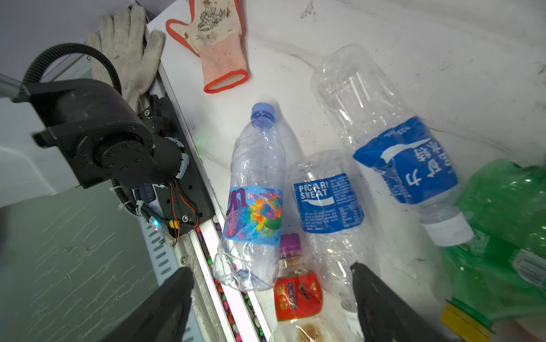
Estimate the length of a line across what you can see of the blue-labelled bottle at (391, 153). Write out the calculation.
Actual size: about 6.6 cm
Edges: (373, 169), (426, 126)
Size in pixels = sqrt((426 - 373)^2 + (169 - 126)^2) = 68 px
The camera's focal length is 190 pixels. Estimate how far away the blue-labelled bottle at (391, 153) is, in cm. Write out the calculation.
Depth = focal length * actual size / size in pixels = 190 * 6.6 / 68 = 18.4 cm
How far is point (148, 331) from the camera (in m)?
0.06
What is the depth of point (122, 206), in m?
0.30
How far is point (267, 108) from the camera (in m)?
0.24
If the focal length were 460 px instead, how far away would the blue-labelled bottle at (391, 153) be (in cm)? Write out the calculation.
Depth = focal length * actual size / size in pixels = 460 * 6.6 / 68 = 44.6 cm
